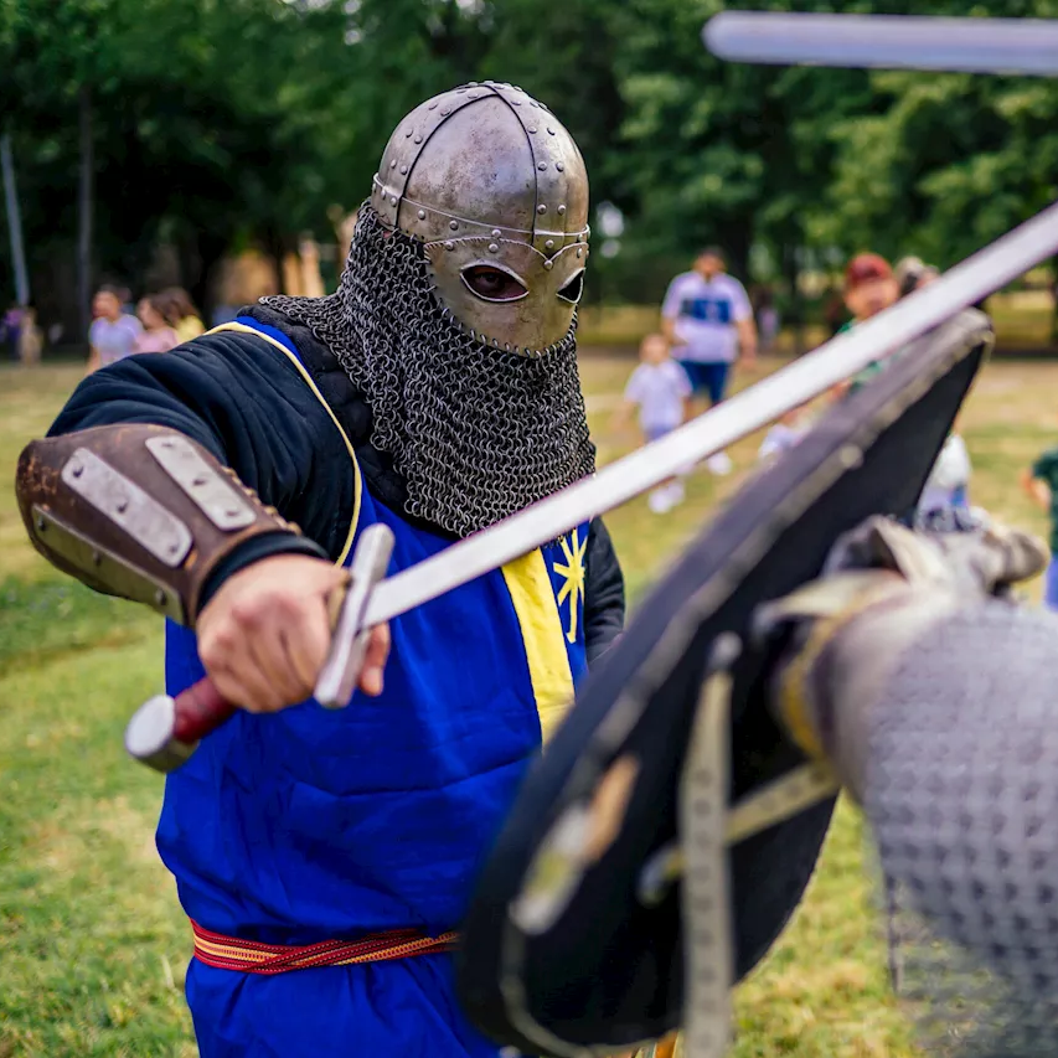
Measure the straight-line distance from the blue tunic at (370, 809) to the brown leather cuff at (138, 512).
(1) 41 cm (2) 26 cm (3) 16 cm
1

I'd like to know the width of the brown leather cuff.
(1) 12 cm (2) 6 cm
1

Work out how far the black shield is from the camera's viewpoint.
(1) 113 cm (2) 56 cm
1

